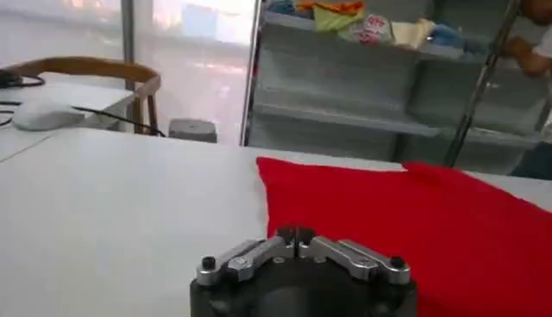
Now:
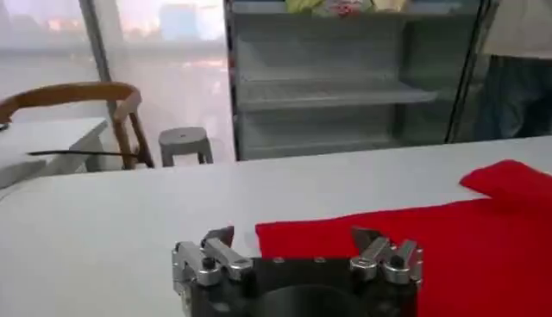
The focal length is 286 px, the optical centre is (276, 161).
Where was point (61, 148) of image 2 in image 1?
[97, 109]
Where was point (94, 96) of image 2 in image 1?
[116, 74]
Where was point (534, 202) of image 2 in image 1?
[509, 221]
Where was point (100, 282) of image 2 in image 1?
[140, 213]
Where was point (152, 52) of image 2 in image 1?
[178, 43]
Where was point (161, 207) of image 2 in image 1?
[189, 169]
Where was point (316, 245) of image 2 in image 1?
[323, 219]
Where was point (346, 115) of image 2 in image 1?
[350, 136]
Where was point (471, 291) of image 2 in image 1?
[447, 270]
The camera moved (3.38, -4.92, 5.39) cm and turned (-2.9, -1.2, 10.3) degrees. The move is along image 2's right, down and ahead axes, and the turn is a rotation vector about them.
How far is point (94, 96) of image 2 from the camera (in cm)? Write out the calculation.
Match in image 1: (116, 74)
Lens distortion: small
Without the rotation = (116, 74) rotated by (2.9, 1.2, -10.3) degrees = (107, 89)
Disparity in x = 107 - 94 = 13 px
Pixels from centre = 107 - 276 = -169 px
Depth = (focal length × move right - pixels from centre × move ahead) / disparity = (286 × 3.38 - (-169) × 5.39) / 13 = (966.68 - (-910.91)) / 13 = 1877.59 / 13 = 144.4 cm
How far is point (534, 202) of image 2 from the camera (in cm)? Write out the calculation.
Match in image 1: (509, 221)
Lens distortion: small
Without the rotation = (509, 221) rotated by (2.9, 1.2, -10.3) degrees = (524, 164)
Disparity in y = 164 - 202 = -38 px
Pixels from centre = 164 - 161 = 3 px
Depth = (focal length × move down - pixels from centre × move ahead) / disparity = (286 × (-4.92) - 3 × 5.39) / (-38) = (-1407.12 - 16.17) / (-38) = -1423.29 / (-38) = 37.5 cm
